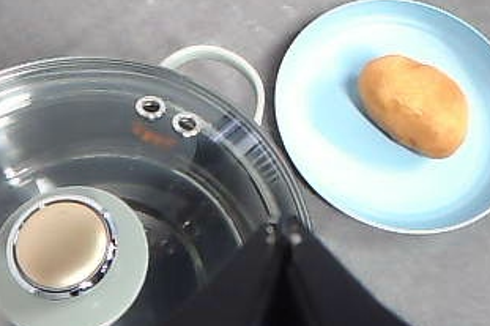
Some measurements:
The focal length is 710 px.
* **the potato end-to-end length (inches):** 3
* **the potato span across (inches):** 2
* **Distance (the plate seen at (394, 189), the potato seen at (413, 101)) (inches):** 3
